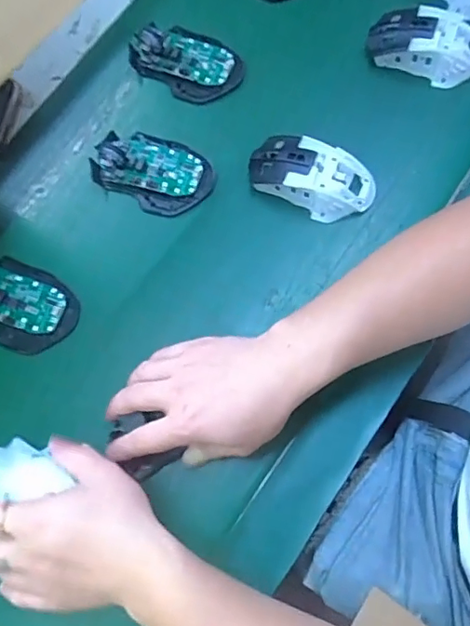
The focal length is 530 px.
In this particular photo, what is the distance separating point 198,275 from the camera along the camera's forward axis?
495 mm

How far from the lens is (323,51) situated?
56.3cm

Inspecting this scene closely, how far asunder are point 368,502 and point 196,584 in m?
0.210

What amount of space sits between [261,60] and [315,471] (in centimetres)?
41.0

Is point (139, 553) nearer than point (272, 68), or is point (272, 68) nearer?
point (139, 553)

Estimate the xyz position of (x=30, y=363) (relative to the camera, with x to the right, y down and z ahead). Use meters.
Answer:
(-0.178, 0.045, 0.477)

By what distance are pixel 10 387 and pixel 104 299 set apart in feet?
0.355

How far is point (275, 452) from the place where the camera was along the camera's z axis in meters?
0.455

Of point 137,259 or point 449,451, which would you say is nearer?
point 449,451

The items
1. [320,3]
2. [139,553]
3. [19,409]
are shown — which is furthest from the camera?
[320,3]

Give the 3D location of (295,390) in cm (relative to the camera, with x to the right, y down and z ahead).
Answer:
(4.4, 5.6, 37.6)

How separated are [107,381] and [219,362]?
0.410 ft

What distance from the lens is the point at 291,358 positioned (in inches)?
14.67

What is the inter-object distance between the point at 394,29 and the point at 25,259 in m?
0.411

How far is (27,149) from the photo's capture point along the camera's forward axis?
1.822 feet

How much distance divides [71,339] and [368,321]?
265 mm

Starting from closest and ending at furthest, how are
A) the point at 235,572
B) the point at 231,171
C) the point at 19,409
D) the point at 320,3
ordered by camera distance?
the point at 235,572, the point at 19,409, the point at 231,171, the point at 320,3

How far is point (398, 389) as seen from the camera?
446 mm

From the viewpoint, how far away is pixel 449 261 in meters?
0.372

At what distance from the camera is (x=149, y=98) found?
1.803 ft

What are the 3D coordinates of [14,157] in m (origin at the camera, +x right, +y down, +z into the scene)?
(-0.219, -0.154, 0.553)

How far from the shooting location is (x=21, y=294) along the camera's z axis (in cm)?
49.6

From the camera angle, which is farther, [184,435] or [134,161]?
[134,161]
